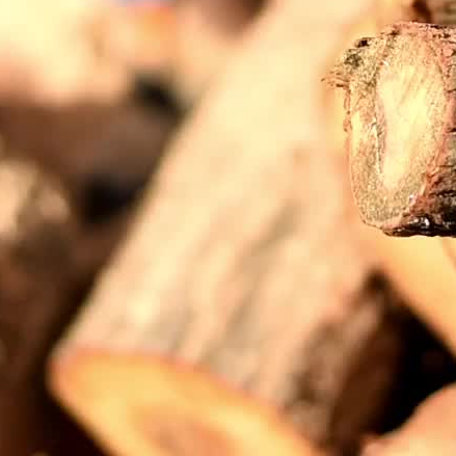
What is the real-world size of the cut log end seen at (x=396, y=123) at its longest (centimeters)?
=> 9.9 centimetres
